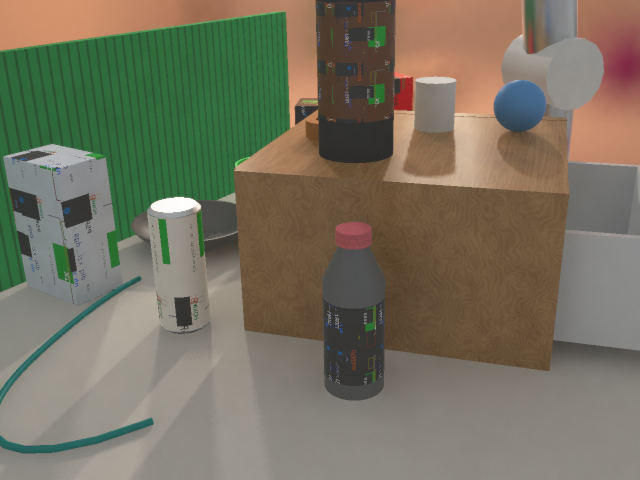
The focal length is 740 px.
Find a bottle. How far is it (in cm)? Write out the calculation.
Pixel: (353, 316)
Endpoints: (353, 222), (353, 400)
Apparent span = 400 − 222 = 178 px
Actual span ≈ 15.8 cm
Depth = focal length × actual span ÷ apparent span = 740 × 15.8 ÷ 178 = 65.7 cm
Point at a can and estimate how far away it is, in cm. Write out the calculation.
Pixel: (179, 264)
Endpoints: (172, 198), (188, 332)
Apparent span = √((188 − 172)² + (332 − 198)²) = 135 px
Actual span ≈ 13.9 cm
Depth = focal length × actual span ÷ apparent span = 740 × 13.9 ÷ 135 = 76.2 cm
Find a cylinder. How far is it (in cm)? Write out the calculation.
Pixel: (434, 104)
Endpoints: (434, 132), (435, 77)
Apparent span = √((435 − 434)² + (132 − 77)²) = 55 px
Actual span ≈ 6.1 cm
Depth = focal length × actual span ÷ apparent span = 740 × 6.1 ÷ 55 = 82.1 cm
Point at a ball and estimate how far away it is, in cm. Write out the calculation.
Pixel: (519, 105)
Endpoints: (501, 124), (538, 86)
Apparent span = √((538 − 501)² + (124 − 86)²) = 53 px
Actual span ≈ 5.5 cm
Depth = focal length × actual span ÷ apparent span = 740 × 5.5 ÷ 53 = 76.8 cm
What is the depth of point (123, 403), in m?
0.650
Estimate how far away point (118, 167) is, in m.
1.243
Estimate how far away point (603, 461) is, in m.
0.565
